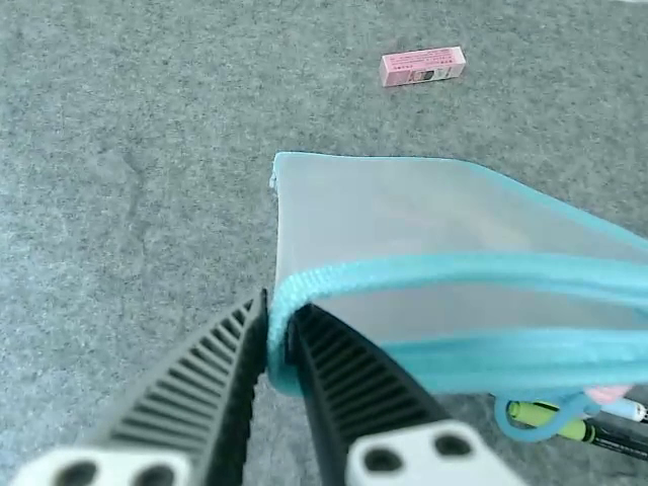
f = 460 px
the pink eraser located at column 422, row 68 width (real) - 2.0 centimeters.
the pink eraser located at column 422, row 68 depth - 30.6 centimeters.
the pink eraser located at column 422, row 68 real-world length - 5.7 centimeters.
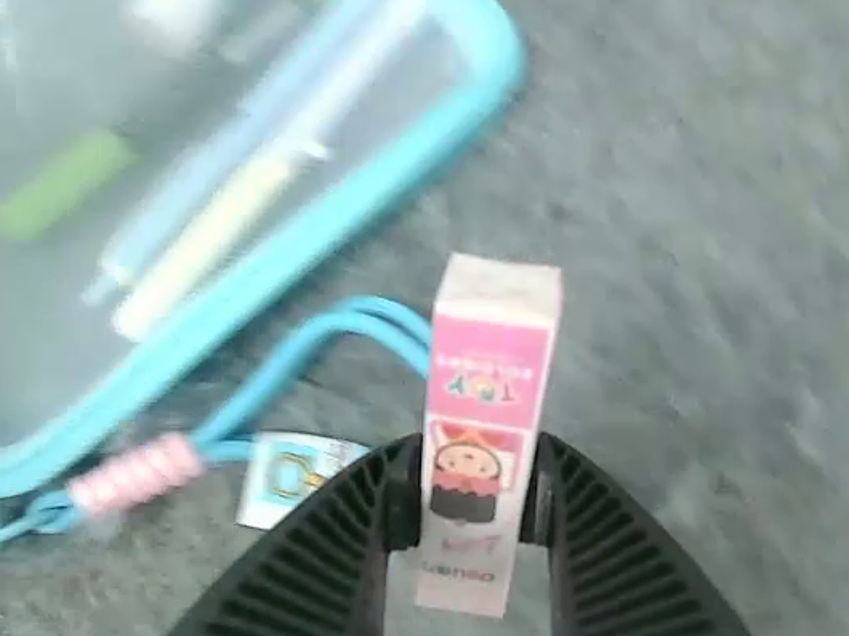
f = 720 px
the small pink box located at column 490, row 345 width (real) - 1.8 centimeters.
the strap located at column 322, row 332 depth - 21.5 centimeters.
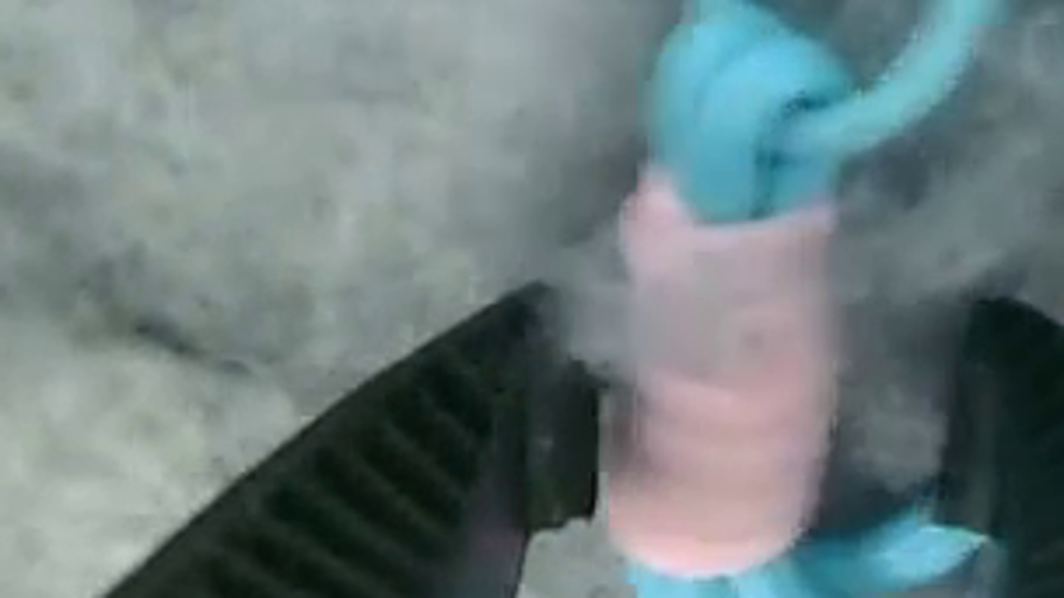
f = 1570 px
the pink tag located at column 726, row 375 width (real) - 1.6 centimeters.
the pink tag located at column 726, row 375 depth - 11.2 centimeters.
